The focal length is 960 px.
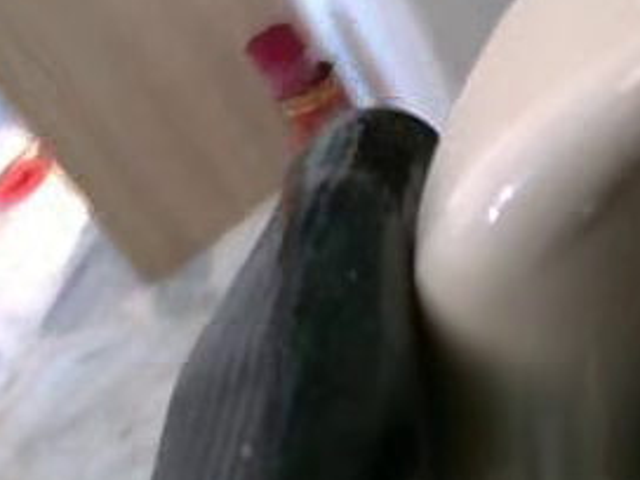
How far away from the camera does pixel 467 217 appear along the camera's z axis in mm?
63

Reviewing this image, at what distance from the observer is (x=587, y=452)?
0.07m

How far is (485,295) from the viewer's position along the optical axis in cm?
6.4

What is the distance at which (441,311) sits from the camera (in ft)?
0.22

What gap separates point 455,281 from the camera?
0.07m
